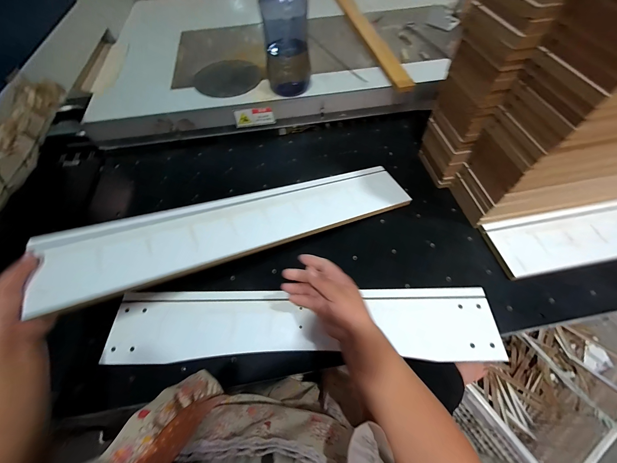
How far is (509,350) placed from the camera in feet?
3.447

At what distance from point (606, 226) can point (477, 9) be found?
1.601 feet

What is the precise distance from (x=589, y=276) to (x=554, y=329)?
2.441ft

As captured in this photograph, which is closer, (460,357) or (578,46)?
(578,46)

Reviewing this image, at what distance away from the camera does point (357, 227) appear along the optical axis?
0.562 meters

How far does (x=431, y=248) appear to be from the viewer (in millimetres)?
536

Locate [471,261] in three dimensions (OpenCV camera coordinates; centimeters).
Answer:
(32.6, 6.0, 52.0)

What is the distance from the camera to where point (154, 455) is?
22.3 cm

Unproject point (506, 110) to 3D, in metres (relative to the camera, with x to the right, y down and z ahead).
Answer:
(0.318, -0.196, 0.419)

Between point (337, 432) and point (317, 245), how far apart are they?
0.324 m

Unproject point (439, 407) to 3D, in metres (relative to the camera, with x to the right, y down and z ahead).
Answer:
(0.158, 0.213, 0.315)

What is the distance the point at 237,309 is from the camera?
0.483 m

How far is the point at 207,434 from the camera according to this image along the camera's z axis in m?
0.242

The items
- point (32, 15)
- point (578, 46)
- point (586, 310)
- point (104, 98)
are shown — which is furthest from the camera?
point (104, 98)

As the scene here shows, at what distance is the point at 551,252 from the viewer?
0.508 metres

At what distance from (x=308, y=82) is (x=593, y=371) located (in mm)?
1438

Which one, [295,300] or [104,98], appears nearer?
[295,300]

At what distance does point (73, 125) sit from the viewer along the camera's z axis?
1014 millimetres

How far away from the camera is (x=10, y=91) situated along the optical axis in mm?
496

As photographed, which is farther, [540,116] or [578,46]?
[540,116]

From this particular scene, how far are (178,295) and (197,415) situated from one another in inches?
10.87

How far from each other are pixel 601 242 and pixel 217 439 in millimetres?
722

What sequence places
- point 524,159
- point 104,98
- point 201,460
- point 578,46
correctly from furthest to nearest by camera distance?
point 104,98 > point 524,159 > point 578,46 > point 201,460
